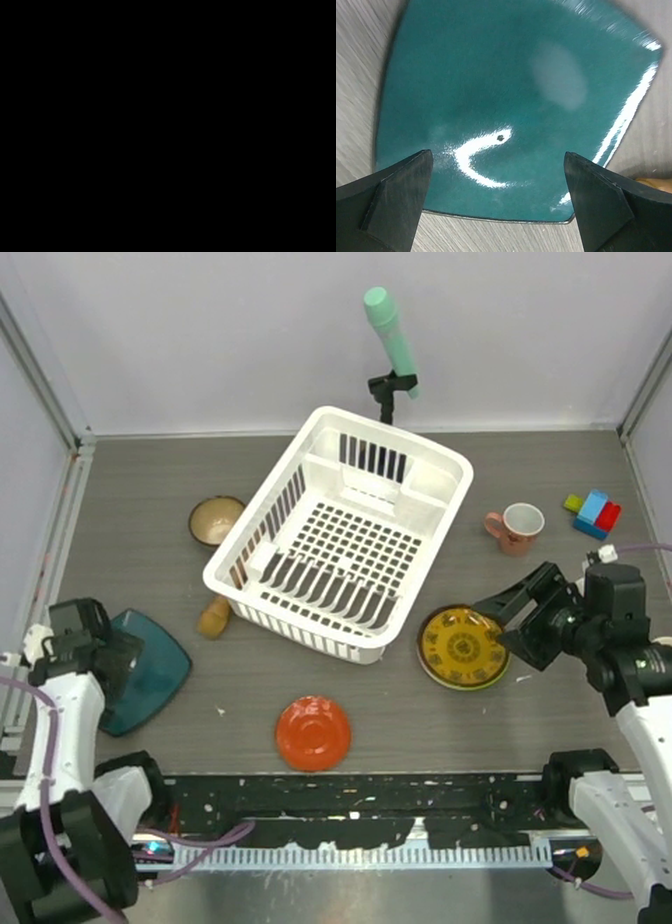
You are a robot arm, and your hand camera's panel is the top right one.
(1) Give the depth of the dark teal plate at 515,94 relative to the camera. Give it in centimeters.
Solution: From where the picture was taken, the dark teal plate at 515,94 is about 16.8 centimeters away.
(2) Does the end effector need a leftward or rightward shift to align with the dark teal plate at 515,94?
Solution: In this image, the dark teal plate at 515,94 sits on the gripper's right.
